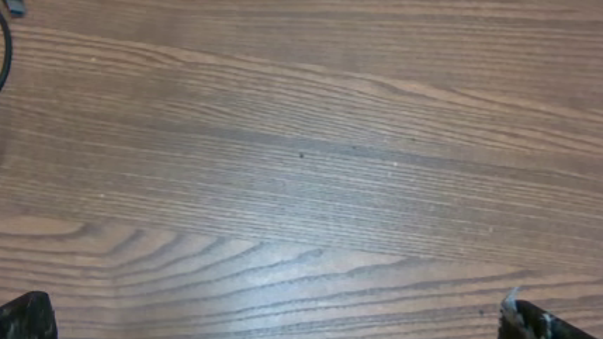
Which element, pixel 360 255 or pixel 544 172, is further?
pixel 544 172

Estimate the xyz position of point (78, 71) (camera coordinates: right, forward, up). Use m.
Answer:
(-0.187, 0.372, 0.082)

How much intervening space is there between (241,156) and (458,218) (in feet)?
0.63

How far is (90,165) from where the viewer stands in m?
0.35

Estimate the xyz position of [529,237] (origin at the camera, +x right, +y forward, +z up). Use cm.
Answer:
(19.6, 40.3, -5.8)

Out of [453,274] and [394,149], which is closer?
[453,274]

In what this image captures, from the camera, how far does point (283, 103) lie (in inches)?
15.67

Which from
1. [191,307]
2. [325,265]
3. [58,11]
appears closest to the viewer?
[191,307]

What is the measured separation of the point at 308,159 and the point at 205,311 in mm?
145

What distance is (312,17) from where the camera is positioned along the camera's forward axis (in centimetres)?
43.2

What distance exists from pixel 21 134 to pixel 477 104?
15.60 inches

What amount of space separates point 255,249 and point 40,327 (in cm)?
26.8

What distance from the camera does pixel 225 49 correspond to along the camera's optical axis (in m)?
0.40

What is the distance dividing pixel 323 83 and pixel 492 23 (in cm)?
19.9

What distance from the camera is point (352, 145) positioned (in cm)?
39.8

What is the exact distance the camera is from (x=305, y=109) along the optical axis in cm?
40.1

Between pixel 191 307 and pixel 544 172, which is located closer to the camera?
pixel 191 307

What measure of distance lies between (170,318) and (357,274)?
0.14 metres

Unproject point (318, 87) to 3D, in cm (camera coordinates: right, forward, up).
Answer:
(1.5, 40.9, 7.3)

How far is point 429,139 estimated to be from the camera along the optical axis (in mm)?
414

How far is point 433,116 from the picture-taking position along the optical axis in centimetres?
42.2

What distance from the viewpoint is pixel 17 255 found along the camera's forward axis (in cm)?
32.1

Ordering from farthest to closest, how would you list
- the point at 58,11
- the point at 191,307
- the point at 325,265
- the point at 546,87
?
the point at 546,87 → the point at 58,11 → the point at 325,265 → the point at 191,307
